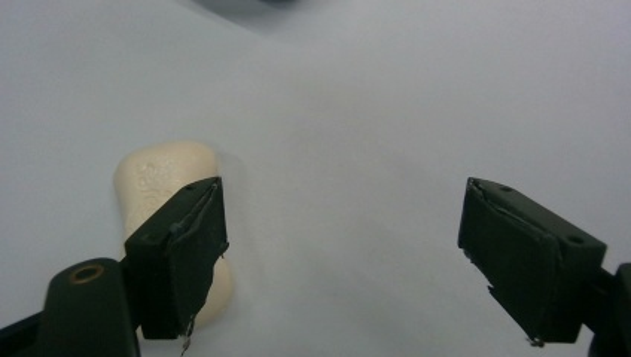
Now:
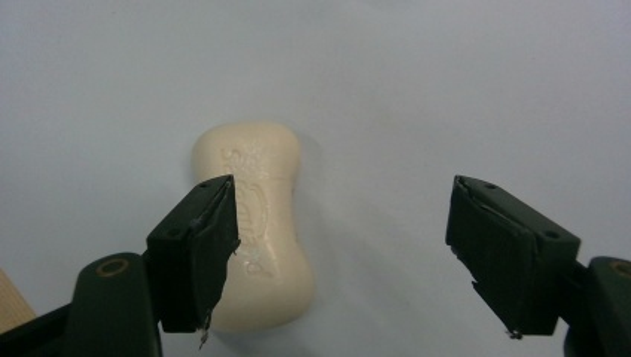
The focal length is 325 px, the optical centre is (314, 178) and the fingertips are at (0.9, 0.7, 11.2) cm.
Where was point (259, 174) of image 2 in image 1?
[172, 181]
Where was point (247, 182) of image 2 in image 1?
[160, 189]
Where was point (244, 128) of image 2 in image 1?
[161, 146]
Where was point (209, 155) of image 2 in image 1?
[128, 172]
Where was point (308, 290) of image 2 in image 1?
[226, 292]
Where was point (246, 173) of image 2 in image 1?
[159, 182]
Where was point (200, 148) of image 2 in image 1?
[121, 169]
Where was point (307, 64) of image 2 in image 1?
[228, 95]
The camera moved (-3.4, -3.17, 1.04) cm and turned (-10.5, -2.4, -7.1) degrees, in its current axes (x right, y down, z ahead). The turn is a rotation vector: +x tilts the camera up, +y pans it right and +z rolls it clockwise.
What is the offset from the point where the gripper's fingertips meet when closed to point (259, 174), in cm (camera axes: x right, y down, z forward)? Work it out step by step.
In image 1: (172, 181)
Lens distortion: small
Corrected for the turn = (172, 181) rotated by (10.5, 2.4, 7.1) degrees = (190, 105)
Shift in x = 190 − 259 = -69 px
Pixels from centre = 190 − 314 = -124 px
Depth = (focal length × move right − pixels from centre × move ahead) / shift = (325 × (-3.4) − (-124) × 1.04) / (-69) = (-1105 − (-128.96)) / (-69) = -976.04 / (-69) = 14.1 cm
Right of the camera = (x − centre x) × depth / focal length = (259 − 314) × 14.1 / 325 = -2.4 cm
Down from the camera = (y − centre y) × depth / focal length = (174 − 178) × 14.1 / 325 = -0.2 cm
From the fingertips = (right, down, depth) − fingertips = (-2.4, -0.2, 14.1) − (0.9, 0.7, 11.2) = (-3.3, -0.9, 2.9) cm
If I closed now, would that point be between the fingertips? no
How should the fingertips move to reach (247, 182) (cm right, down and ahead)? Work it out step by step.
In image 1: (160, 189)
Lens distortion: small
Corrected for the turn = (160, 189) rotated by (10.5, 2.4, 7.1) degrees = (178, 111)
Shift in y = 111 − 182 = -71 px
Pixels from centre = 111 − 178 = -67 px
Depth = (focal length × move down − pixels from centre × move ahead) / shift = (325 × (-3.17) − (-67) × 1.04) / (-71) = (-1030.25 − (-69.68)) / (-71) = -960.57 / (-71) = 13.5 cm
Right of the camera = (x − centre x) × depth / focal length = (247 − 314) × 13.5 / 325 = -2.8 cm
Down from the camera = (y − centre y) × depth / focal length = (182 − 178) × 13.5 / 325 = 0.2 cm
From the fingertips = (right, down, depth) − fingertips = (-2.8, 0.2, 13.5) − (0.9, 0.7, 11.2) = (-3.7, -0.5, 2.3) cm
If I closed now, would that point be between the fingertips? no
